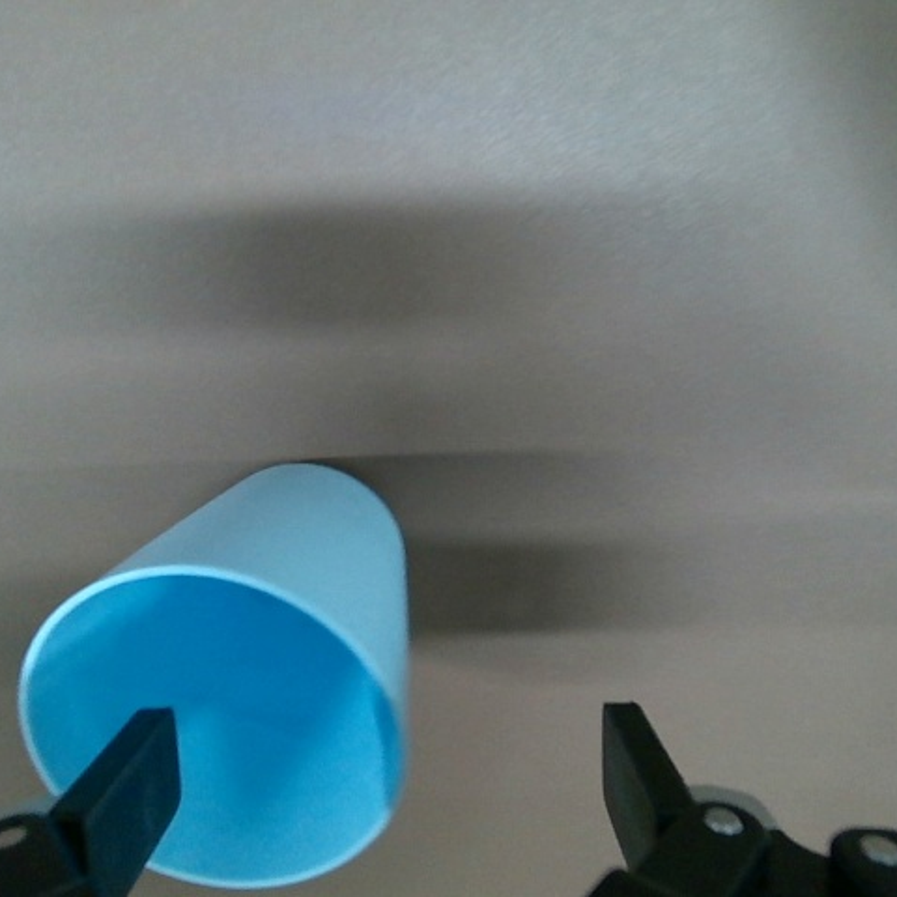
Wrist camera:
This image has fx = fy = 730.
Q1. If the gripper were to line up with the blue cup at [255, 621], would it shift left or right?
A1. Left.

Q2. Range to the blue cup at [255, 621]? Measure in cm.
A2. Roughly 21.4 cm.

